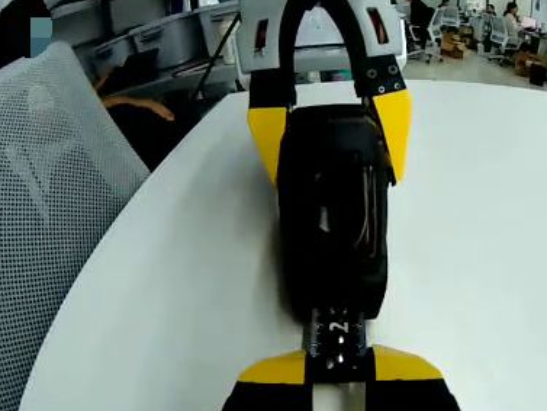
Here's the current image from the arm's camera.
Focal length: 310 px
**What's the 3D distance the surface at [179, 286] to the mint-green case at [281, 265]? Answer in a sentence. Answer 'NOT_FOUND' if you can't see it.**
NOT_FOUND

